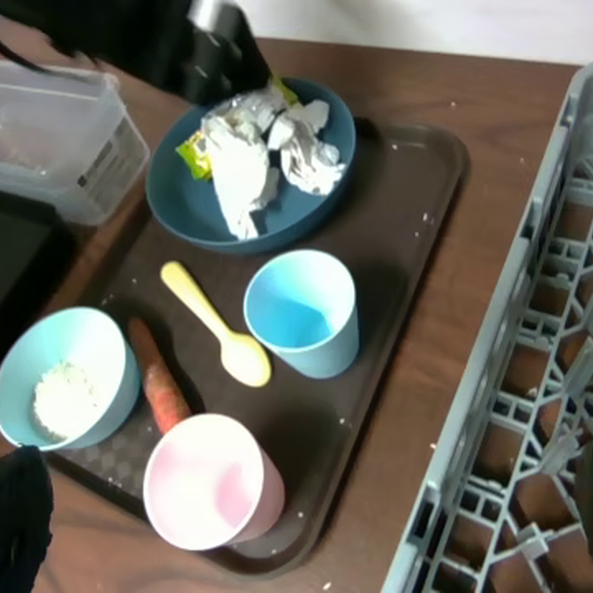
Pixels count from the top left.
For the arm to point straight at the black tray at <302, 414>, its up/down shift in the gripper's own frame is 18.1 cm down.
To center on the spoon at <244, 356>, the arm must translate left.
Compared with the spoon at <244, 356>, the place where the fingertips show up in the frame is lower.
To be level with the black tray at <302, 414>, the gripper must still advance 26.1 cm.
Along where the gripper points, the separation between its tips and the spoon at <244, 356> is 30.4 cm.
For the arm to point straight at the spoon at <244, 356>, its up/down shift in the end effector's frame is 15.6 cm down.
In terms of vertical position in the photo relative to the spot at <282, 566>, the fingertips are further up.
